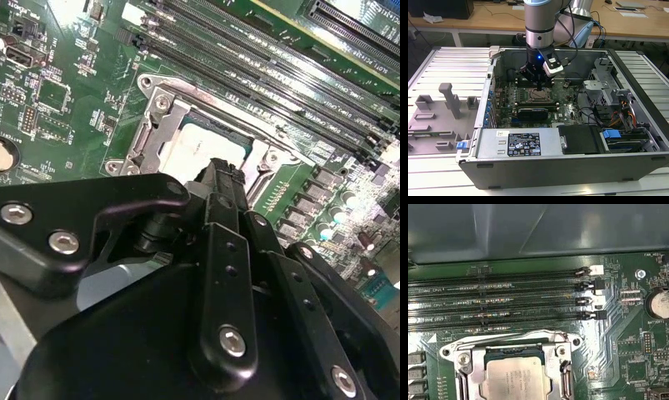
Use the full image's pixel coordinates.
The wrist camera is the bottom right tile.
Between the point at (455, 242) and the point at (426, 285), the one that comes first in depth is the point at (455, 242).
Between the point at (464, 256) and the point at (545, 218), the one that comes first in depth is the point at (545, 218).
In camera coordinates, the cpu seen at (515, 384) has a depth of 19.2 centimeters.
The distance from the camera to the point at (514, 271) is 20.1 centimeters.
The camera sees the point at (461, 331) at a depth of 19.3 centimeters.
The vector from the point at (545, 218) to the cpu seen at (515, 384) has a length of 11.8 centimeters.
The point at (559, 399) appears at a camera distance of 19.9 centimeters.
